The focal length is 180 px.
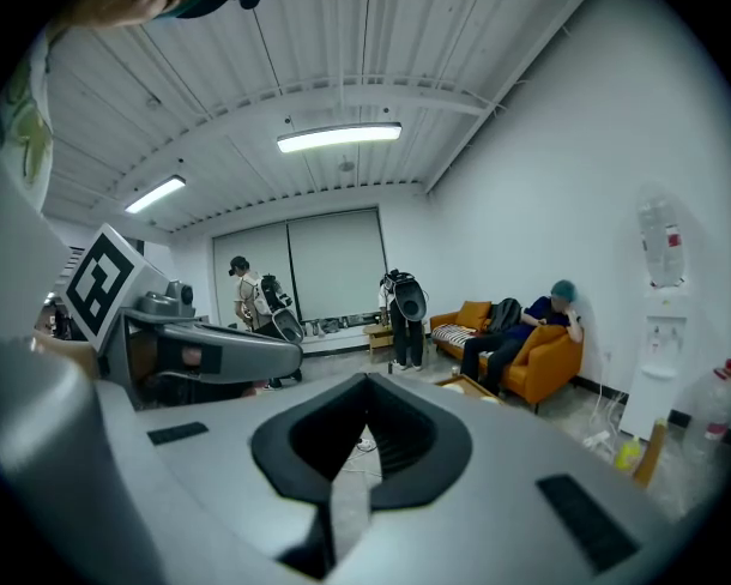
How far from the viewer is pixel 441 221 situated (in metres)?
2.872

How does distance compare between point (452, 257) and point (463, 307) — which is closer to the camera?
point (463, 307)

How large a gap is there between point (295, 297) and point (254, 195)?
1.957m

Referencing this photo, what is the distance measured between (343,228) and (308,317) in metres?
1.780

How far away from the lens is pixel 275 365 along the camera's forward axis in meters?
0.116

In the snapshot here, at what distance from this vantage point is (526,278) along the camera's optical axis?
1439mm

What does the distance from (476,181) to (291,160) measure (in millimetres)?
2411

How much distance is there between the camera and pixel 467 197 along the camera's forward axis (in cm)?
208.4

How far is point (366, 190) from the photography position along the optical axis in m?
2.994

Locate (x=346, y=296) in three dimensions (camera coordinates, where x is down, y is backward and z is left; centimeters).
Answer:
(7.7, -328.4, 34.0)

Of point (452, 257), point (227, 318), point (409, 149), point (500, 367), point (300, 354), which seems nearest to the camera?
point (300, 354)

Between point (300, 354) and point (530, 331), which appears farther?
point (530, 331)

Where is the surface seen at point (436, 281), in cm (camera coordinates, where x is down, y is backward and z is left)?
(-20.2, -309.7, -128.1)

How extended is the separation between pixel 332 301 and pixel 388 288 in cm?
150.0

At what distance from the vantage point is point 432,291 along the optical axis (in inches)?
122.41

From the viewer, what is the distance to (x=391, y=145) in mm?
1971

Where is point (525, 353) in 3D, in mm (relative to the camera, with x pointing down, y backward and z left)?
(431, -978, -1116)

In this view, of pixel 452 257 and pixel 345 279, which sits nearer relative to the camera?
pixel 452 257

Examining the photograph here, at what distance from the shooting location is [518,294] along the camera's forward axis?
5.153 ft

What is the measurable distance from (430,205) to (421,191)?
331 mm

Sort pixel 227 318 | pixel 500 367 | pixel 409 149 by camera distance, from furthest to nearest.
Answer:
1. pixel 227 318
2. pixel 409 149
3. pixel 500 367

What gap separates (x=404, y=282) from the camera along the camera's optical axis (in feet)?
6.340

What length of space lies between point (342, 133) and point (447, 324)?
260.4cm
